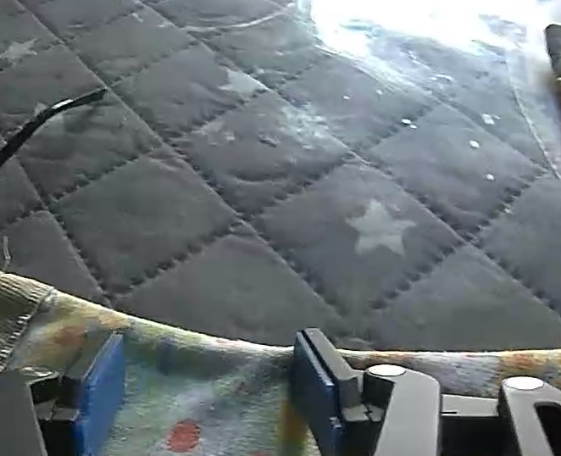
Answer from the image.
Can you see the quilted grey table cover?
yes
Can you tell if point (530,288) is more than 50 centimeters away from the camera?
no
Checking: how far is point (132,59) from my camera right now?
approx. 28.4 centimeters
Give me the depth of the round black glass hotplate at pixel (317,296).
There isn't a round black glass hotplate in this view.
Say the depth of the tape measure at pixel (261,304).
I can't find the tape measure in this picture.
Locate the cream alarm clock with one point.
This image doesn't seem to have a cream alarm clock in it.
